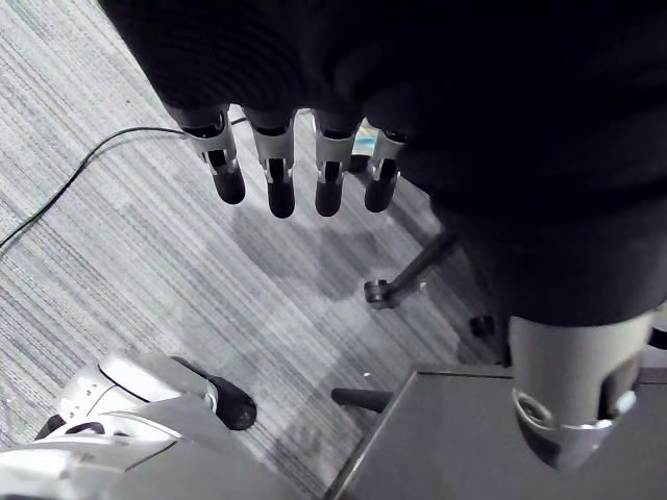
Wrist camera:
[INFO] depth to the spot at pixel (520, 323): 2.5 inches
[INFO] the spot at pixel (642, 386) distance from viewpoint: 9.8 inches
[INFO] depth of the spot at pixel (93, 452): 6.5 inches
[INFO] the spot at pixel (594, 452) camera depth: 9.0 inches
